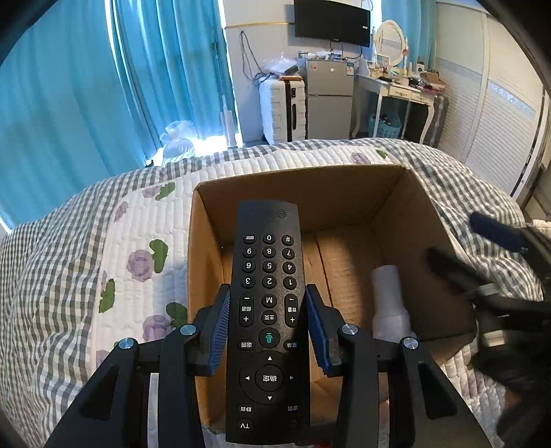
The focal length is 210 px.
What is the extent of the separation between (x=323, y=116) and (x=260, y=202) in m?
1.654

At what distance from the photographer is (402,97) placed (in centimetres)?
121.8

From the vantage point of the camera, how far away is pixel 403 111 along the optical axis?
162.5 cm

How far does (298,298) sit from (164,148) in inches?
56.54

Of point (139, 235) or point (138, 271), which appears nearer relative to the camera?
point (138, 271)

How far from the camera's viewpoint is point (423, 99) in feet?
3.968

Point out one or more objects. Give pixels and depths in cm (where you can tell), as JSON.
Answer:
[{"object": "wall television", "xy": [332, 22]}, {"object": "bed", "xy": [69, 261]}, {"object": "small fridge", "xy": [328, 100], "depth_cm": 133.5}, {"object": "black remote control", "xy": [268, 310], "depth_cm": 10.4}, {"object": "white suitcase", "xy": [282, 110], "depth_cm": 134.2}, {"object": "dressing table", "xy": [403, 92], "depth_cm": 118.3}]

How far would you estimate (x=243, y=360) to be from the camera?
0.290 feet

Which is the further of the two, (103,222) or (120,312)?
(103,222)

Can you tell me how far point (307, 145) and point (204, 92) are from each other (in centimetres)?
168.7

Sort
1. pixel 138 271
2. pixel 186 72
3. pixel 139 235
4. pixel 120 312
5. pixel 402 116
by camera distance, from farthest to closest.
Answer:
pixel 402 116
pixel 186 72
pixel 139 235
pixel 138 271
pixel 120 312

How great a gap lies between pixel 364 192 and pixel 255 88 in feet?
5.895

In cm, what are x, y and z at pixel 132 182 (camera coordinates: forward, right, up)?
(33.9, -26.0, 10.3)

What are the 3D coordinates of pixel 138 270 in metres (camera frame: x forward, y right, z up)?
(0.235, -0.166, -0.044)

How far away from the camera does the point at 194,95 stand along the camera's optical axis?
4.882 feet

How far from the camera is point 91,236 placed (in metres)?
0.250

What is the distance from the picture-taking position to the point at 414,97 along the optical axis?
120.1 centimetres

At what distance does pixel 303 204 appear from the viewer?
212 mm
